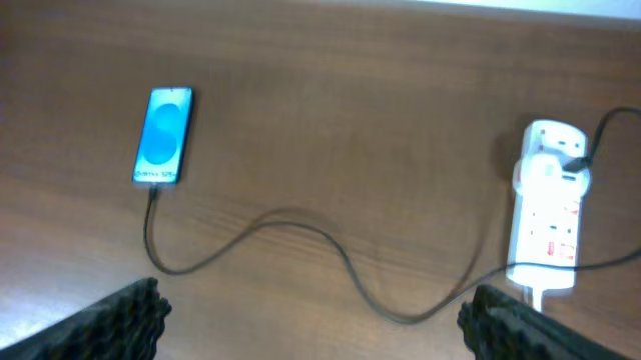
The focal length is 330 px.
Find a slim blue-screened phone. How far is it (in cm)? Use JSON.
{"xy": [158, 159], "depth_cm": 49.3}
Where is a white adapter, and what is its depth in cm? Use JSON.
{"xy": [551, 189], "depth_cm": 36.3}
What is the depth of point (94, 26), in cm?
60.0
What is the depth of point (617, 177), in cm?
40.9
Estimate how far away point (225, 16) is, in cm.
56.4
